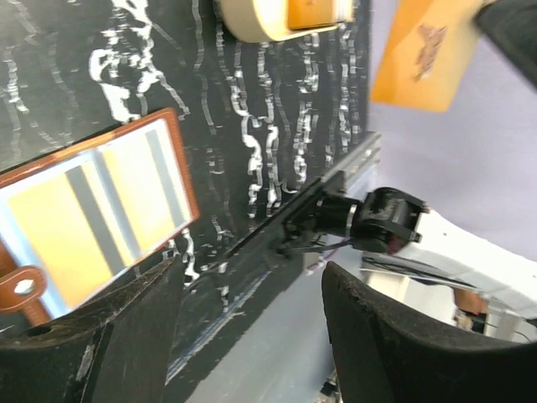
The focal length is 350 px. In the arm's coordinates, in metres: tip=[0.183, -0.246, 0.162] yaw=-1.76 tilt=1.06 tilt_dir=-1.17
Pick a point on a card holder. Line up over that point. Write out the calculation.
Card holder: pixel (65, 221)
Spot straight below the gripper: (72, 203)
Offset right in the image ≈ -0.006 m
Offset up in the image ≈ -0.010 m
Image right, in the arm's axes = (cos(yaw), sin(yaw)) = (cos(-1.76), sin(-1.76)) = (-0.188, -0.982)
Image up, in the arm's axes = (-sin(yaw), cos(yaw)) = (0.982, -0.188)
Move = offset right · image right + offset up · image up = -0.006 · (-0.188, -0.982) + (-0.010) · (0.982, -0.188) = (-0.009, 0.008) m
Target = tip + move = (0.183, -0.246) + (-0.009, 0.008) = (0.174, -0.238) m
Distance to move = √((-0.009)² + 0.008²) = 0.012 m
Lined up to begin with (within 0.02 m)? 0.012 < 0.02, so yes
